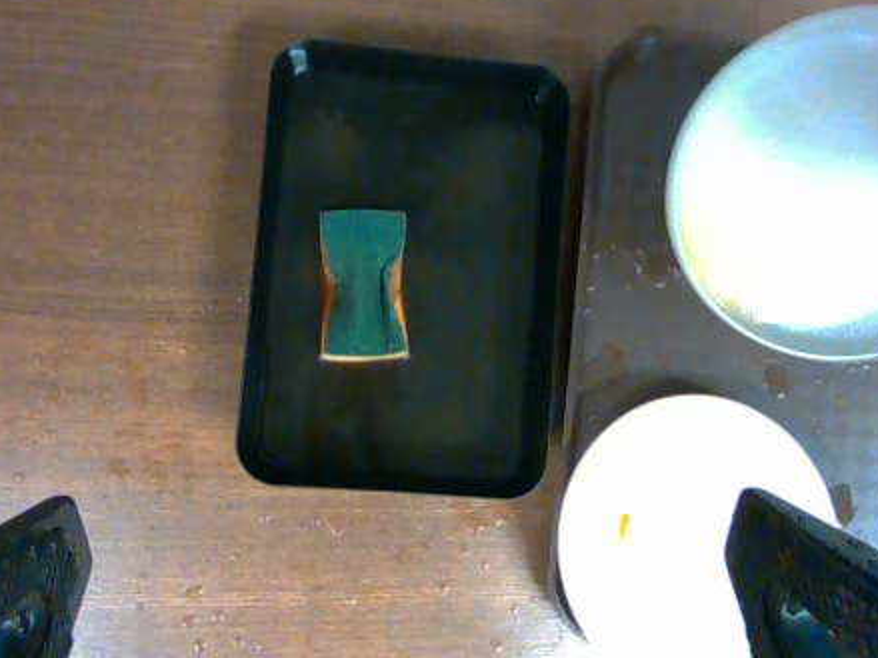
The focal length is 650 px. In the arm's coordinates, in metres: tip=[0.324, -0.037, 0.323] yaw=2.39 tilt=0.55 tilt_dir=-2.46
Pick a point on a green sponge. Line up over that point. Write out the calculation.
Green sponge: pixel (363, 235)
Where the gripper would land: (368, 393)
Error right in the image ≈ -0.005 m
Error up in the image ≈ 0.101 m
Image right, in the arm's axes = (cos(yaw), sin(yaw)) = (cos(2.39), sin(2.39)) = (-0.731, 0.683)
Image up, in the arm's axes = (-sin(yaw), cos(yaw)) = (-0.683, -0.731)
Move = error right * image right + error up * image up = -0.005 * (-0.731, 0.683) + 0.101 * (-0.683, -0.731) = (-0.065, -0.077) m
New position = tip + move = (0.324, -0.037) + (-0.065, -0.077) = (0.259, -0.114) m
Distance to move = sqrt((-0.065)^2 + (-0.077)^2) = 0.101 m
Already lined up (within 0.02 m)? 0.101 >= 0.02, so no
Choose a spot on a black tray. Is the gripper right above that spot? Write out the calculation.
Black tray: pixel (417, 135)
Where the gripper would land: (368, 393)
Error right in the image ≈ 0.031 m
Error up in the image ≈ 0.175 m
Image right, in the arm's axes = (cos(yaw), sin(yaw)) = (cos(2.39), sin(2.39)) = (-0.731, 0.683)
Image up, in the arm's axes = (-sin(yaw), cos(yaw)) = (-0.683, -0.731)
Move = error right * image right + error up * image up = 0.031 * (-0.731, 0.683) + 0.175 * (-0.683, -0.731) = (-0.142, -0.107) m
New position = tip + move = (0.324, -0.037) + (-0.142, -0.107) = (0.182, -0.144) m
Distance to move = sqrt((-0.142)^2 + (-0.107)^2) = 0.178 m
Lined up (within 0.02 m)? 0.178 >= 0.02, so no
